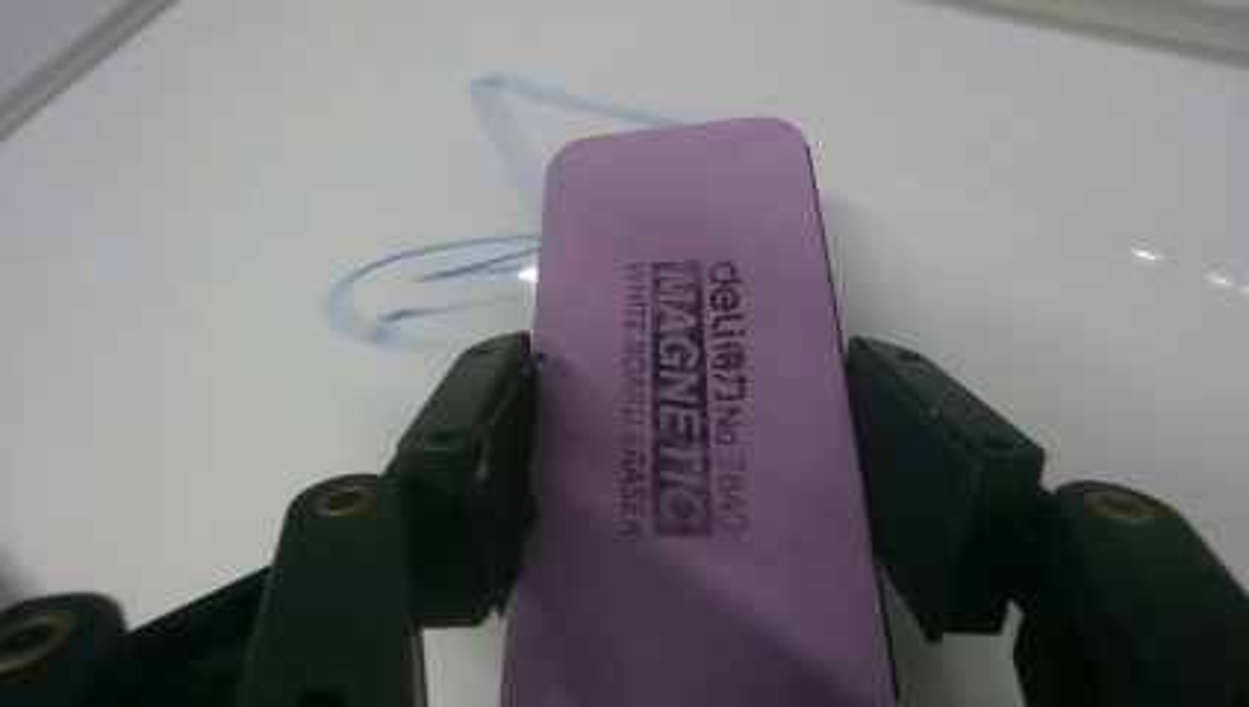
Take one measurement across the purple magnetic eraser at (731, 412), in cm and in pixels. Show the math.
Real size ≈ 4.2 cm
Edge pixels: (540, 412), (849, 412)
Size in pixels = 849 − 540 = 309 px
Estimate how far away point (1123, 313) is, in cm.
12.3
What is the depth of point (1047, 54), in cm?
15.4
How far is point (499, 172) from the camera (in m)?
0.17
